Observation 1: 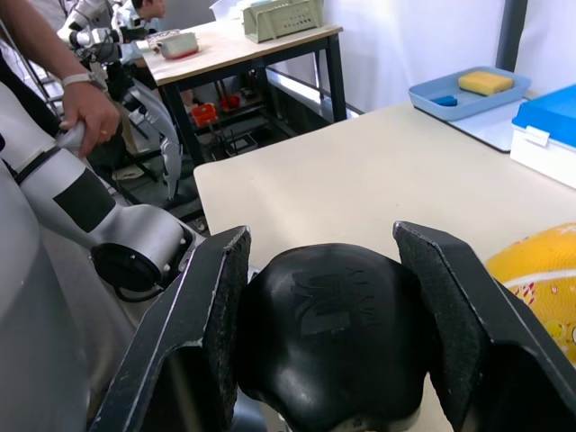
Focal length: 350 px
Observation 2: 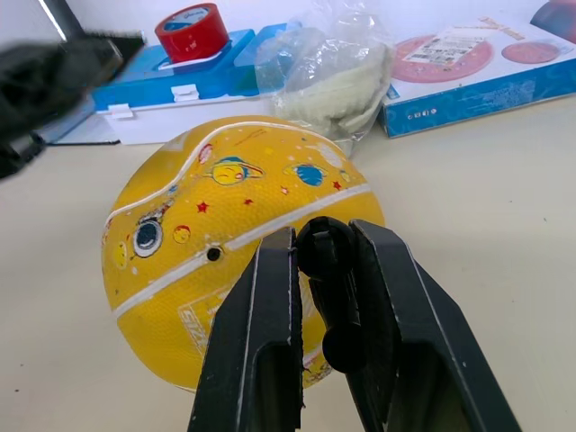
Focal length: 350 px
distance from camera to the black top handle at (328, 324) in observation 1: 6.8 cm
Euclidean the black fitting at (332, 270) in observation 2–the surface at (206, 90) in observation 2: 41.3 cm
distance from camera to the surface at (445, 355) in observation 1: 6.9 cm
